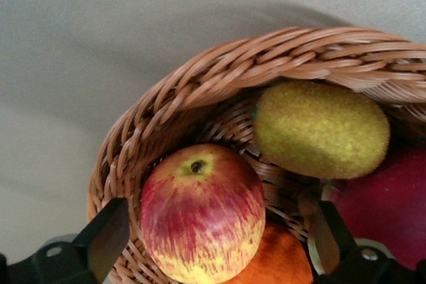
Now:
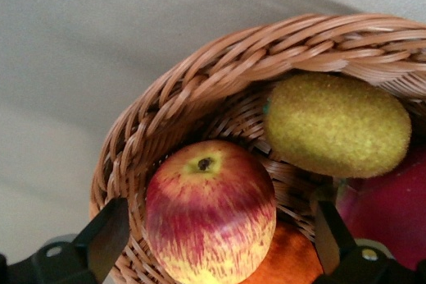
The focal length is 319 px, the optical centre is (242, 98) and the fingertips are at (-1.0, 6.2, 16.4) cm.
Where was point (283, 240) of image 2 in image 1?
[272, 239]
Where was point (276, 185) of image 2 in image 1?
[266, 186]
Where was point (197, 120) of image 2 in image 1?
[189, 124]
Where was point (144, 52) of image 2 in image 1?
[140, 60]
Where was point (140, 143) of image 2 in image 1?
[136, 147]
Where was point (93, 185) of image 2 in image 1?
[91, 187]
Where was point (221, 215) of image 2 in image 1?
[212, 215]
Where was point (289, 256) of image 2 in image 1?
[278, 254]
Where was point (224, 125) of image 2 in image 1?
[216, 129]
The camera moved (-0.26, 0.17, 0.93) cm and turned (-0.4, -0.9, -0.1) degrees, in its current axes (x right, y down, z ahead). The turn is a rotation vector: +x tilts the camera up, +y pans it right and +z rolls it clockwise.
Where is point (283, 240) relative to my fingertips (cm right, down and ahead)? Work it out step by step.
In image 1: (272, 239)
Lens distortion: small
With the camera's turn undone = (272, 239) rotated by (0.4, 0.9, 0.1) degrees = (277, 237)
Disparity in x = 277 - 283 = -6 px, too small to triangulate
Depth by eye ~ 18.6 cm
Right of the camera = (x - centre x) * depth / focal length = (283 - 242) * 18.6 / 319 = 2.4 cm
Down from the camera = (y - centre y) * depth / focal length = (240 - 98) * 18.6 / 319 = 8.3 cm
Offset = (right, down, depth) - fingertips = (2.4, 8.3, 18.6) - (-1.0, 6.2, 16.4) = (3.4, 2.1, 2.2) cm
If I closed now, would that point be between the fingertips? no
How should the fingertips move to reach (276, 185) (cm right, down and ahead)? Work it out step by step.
In image 1: (266, 186)
Lens distortion: small
With the camera's turn undone = (266, 186) rotated by (0.4, 0.9, 0.1) degrees = (271, 184)
Disparity in x = 271 - 276 = -5 px, too small to triangulate
Depth by eye ~ 20.5 cm
Right of the camera = (x - centre x) * depth / focal length = (276 - 242) * 20.5 / 319 = 2.2 cm
Down from the camera = (y - centre y) * depth / focal length = (185 - 98) * 20.5 / 319 = 5.6 cm
Offset = (right, down, depth) - fingertips = (2.2, 5.6, 20.5) - (-1.0, 6.2, 16.4) = (3.2, -0.6, 4.1) cm
If I closed now, would that point be between the fingertips? no
